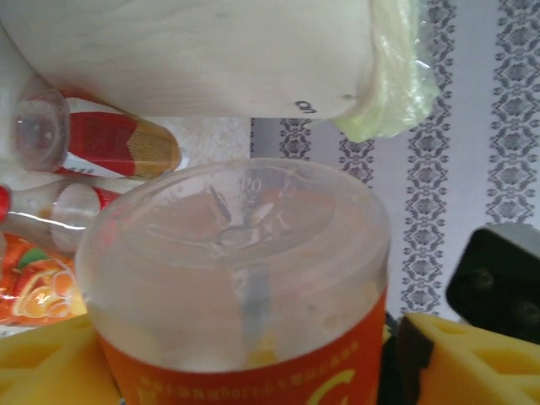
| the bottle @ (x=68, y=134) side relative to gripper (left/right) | Left |
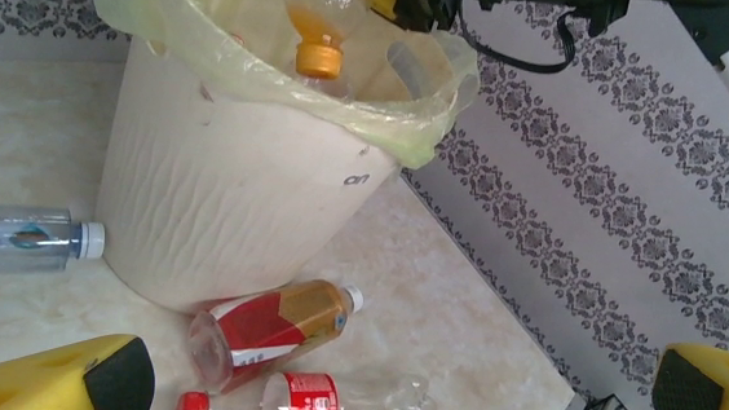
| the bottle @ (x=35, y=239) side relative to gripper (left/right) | Left |
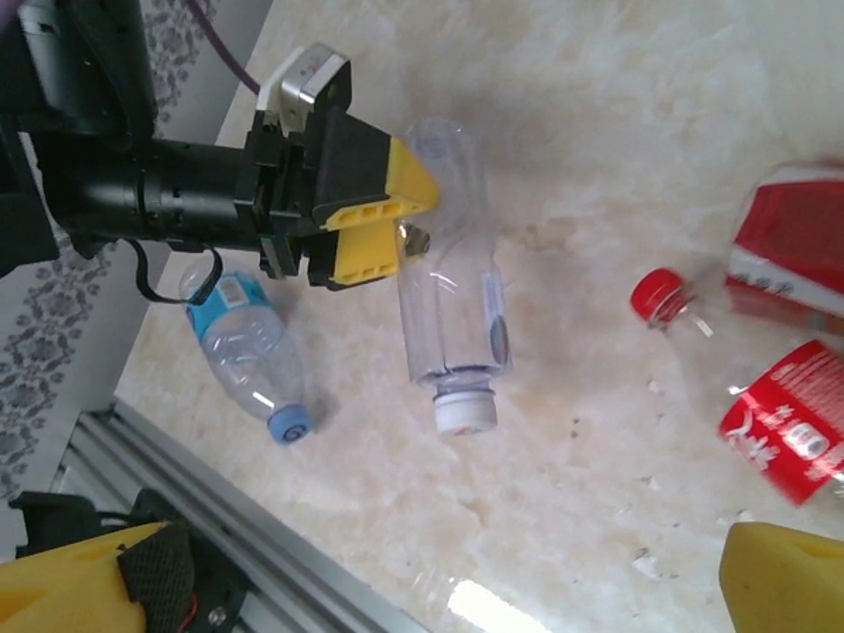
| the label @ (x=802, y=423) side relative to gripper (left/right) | Right |
